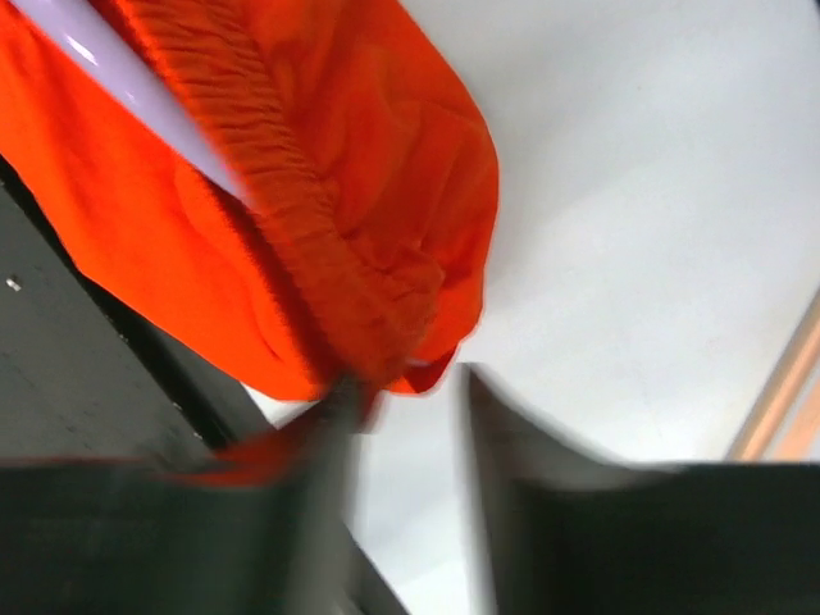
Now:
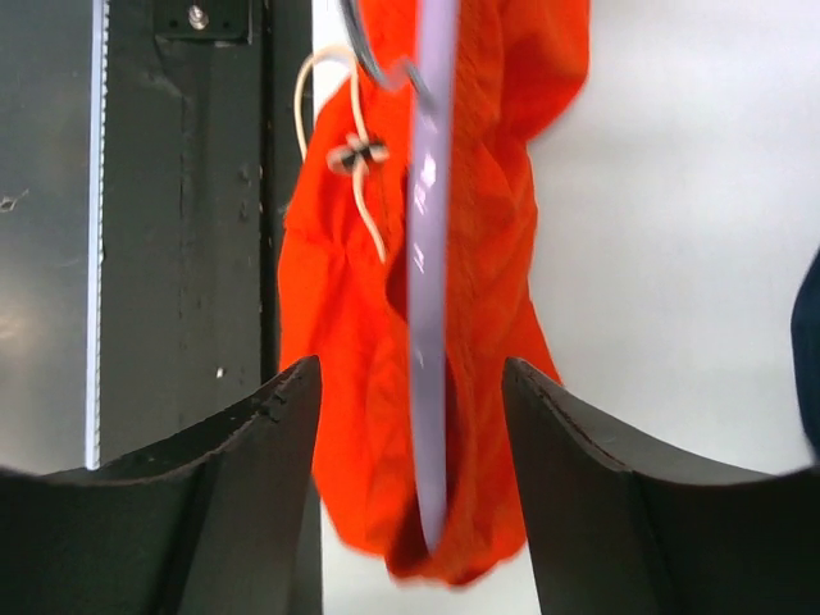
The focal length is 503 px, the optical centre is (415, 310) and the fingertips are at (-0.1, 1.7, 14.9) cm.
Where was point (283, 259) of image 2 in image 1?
out of view
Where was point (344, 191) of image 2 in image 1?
out of view
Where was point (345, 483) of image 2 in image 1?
[235, 347]
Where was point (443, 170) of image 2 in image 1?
out of view
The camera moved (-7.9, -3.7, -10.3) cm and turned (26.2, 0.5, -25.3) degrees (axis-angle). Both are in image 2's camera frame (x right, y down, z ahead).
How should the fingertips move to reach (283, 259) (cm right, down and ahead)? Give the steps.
Same point in image 1: out of view, so can't triangulate
Depth ≈ 35.7 cm
Right of the camera = (x - centre x) · depth / focal length = (283 - 415) · 35.7 / 503 = -9.4 cm
Down from the camera = (y - centre y) · depth / focal length = (259 - 310) · 35.7 / 503 = -3.6 cm
Offset = (right, down, depth) - fingertips = (-9.4, -3.6, 35.7) - (-0.1, 1.7, 14.9) = (-9.3, -5.3, 20.8) cm
If I closed now, would that point be between the fingertips? no
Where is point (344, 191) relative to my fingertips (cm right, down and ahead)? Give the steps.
Same point in image 1: out of view, so can't triangulate
Depth ≈ 35.9 cm
Right of the camera = (x - centre x) · depth / focal length = (344 - 415) · 35.9 / 503 = -5.1 cm
Down from the camera = (y - centre y) · depth / focal length = (191 - 310) · 35.9 / 503 = -8.5 cm
Offset = (right, down, depth) - fingertips = (-5.1, -8.5, 35.9) - (-0.1, 1.7, 14.9) = (-5.0, -10.2, 21.0) cm
If I closed now, would that point be between the fingertips? no
